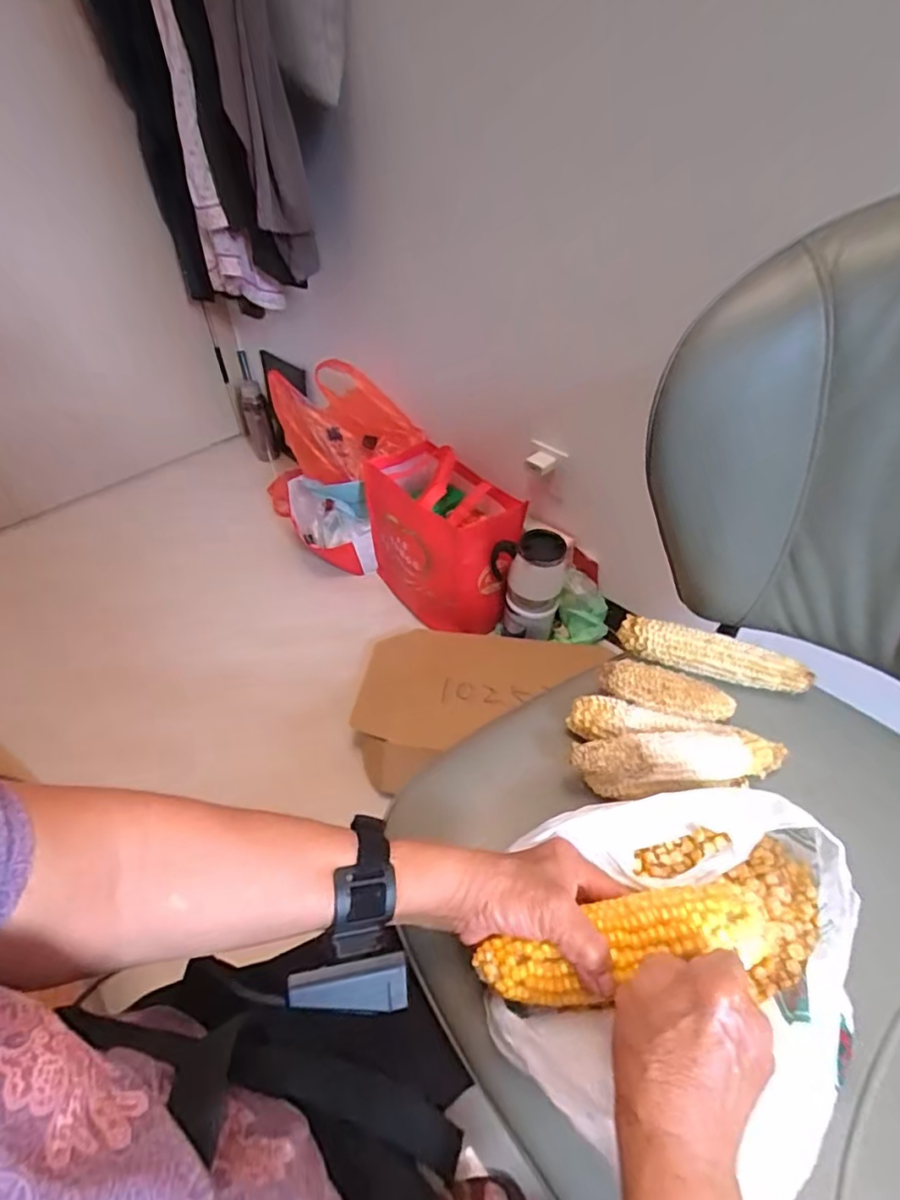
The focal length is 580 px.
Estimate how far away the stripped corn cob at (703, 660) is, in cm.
55.8
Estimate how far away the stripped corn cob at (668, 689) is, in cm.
49.6
